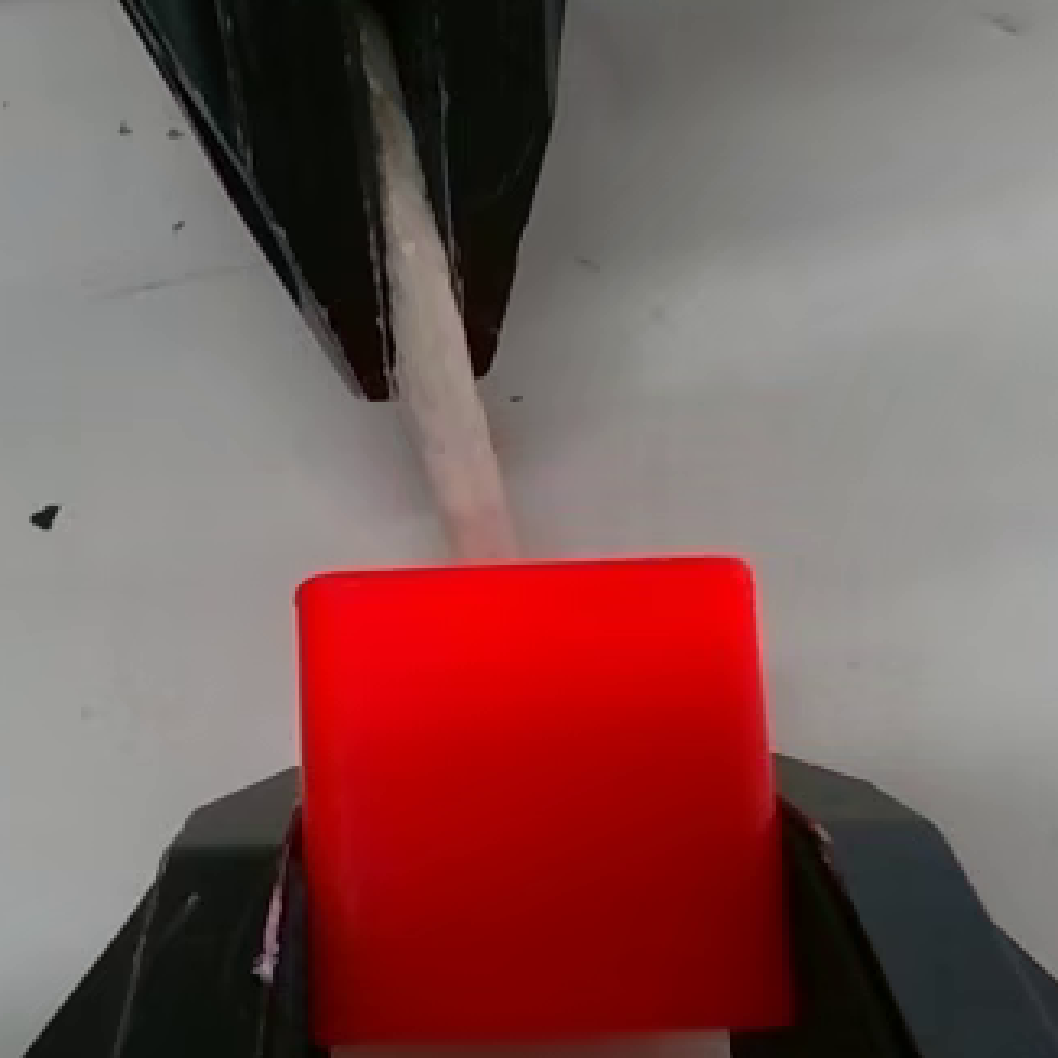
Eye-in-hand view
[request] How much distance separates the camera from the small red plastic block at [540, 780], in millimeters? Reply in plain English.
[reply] In camera coordinates, the small red plastic block at [540, 780] has a depth of 78 millimeters.
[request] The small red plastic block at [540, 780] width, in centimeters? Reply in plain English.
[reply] Measured across, the small red plastic block at [540, 780] comes to 2.9 centimeters.
